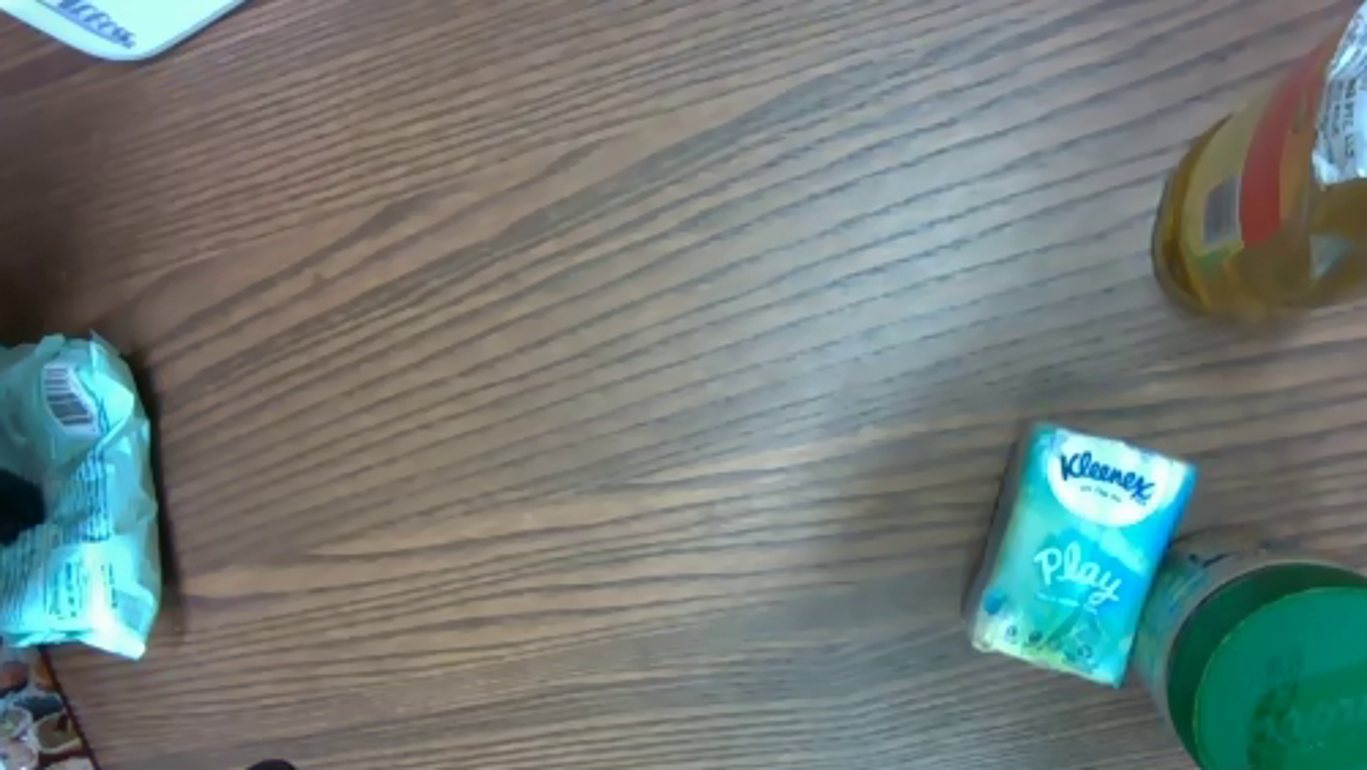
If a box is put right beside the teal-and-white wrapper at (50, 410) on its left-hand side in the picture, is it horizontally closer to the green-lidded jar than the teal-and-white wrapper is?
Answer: No
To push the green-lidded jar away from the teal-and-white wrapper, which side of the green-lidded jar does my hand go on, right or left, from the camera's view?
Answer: Left
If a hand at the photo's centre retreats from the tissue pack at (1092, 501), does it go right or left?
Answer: Left
